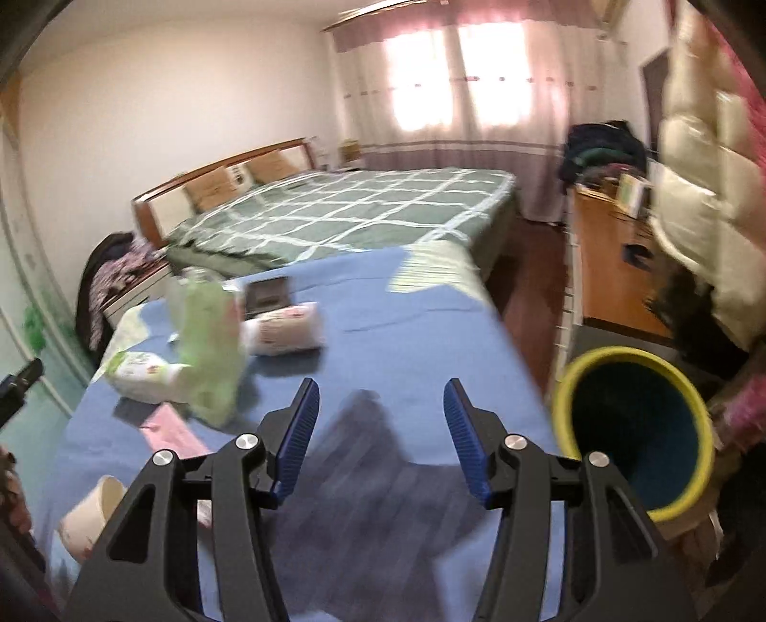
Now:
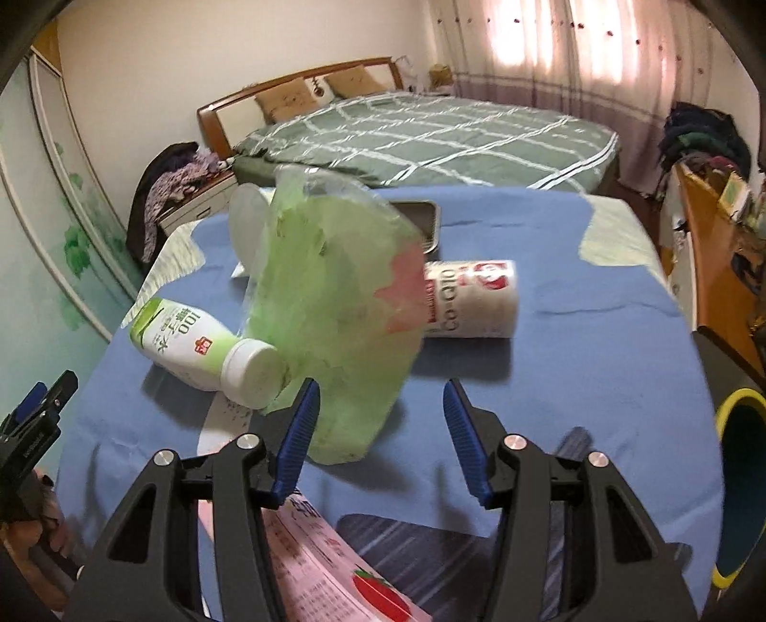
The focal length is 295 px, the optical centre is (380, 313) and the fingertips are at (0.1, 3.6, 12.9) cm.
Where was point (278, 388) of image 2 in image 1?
[203, 398]
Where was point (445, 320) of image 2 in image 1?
[274, 342]
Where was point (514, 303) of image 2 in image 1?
[308, 324]
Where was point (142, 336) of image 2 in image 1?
[115, 371]
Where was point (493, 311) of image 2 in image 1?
[297, 331]
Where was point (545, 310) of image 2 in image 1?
[351, 329]
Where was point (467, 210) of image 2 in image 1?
[315, 277]
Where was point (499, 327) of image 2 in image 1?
[302, 341]
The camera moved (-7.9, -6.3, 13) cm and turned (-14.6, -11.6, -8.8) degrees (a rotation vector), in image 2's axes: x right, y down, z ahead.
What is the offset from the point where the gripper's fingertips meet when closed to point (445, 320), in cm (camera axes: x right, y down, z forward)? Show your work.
Same point in image 1: (274, 342)
Lens distortion: small
Without the rotation = (274, 342) rotated by (14.6, 11.6, 8.8) degrees = (339, 255)
Disparity in x = 339 − 445 = -106 px
Pixels from centre = 339 − 380 = -41 px
Depth = (focal length × move right − pixels from centre × move ahead) / disparity = (295 × (-7.9) − (-41) × 13) / (-106) = (-2330.5 − (-533)) / (-106) = -1797.5 / (-106) = 17.0 cm
Right of the camera = (x − centre x) × depth / focal length = (445 − 380) × 17.0 / 295 = 3.7 cm
Down from the camera = (y − centre y) × depth / focal length = (320 − 313) × 17.0 / 295 = 0.4 cm
Offset = (right, down, depth) − fingertips = (3.7, 0.4, 17.0) − (0.1, 3.6, 12.9) = (3.6, -3.2, 4.1) cm
Between the fingers? no
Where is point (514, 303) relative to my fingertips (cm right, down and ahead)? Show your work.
Same point in image 1: (308, 324)
Lens distortion: too large to triangulate
Depth ≈ 15.0 cm
Right of the camera ≈ 7.4 cm
Down from the camera ≈ -0.5 cm
Offset = (right, down, depth) − fingertips = (7.4, -0.5, 15.0) − (0.1, 3.6, 12.9) = (7.3, -4.1, 2.1) cm
Between the fingers? no
